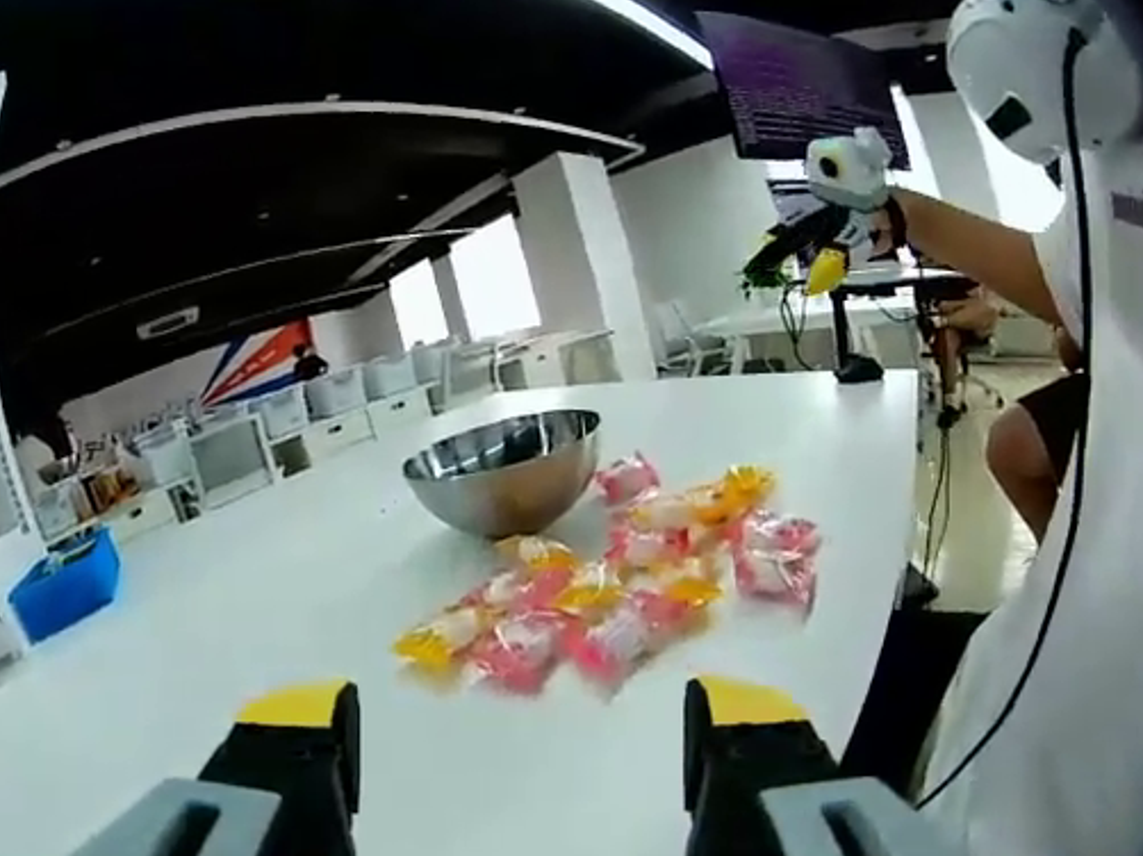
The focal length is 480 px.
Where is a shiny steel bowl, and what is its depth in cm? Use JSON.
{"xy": [497, 481], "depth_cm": 37.8}
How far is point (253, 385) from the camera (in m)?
5.91
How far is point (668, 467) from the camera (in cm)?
53.3
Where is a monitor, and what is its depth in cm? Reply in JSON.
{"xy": [782, 112], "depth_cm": 68.9}
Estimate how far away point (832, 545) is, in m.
0.29
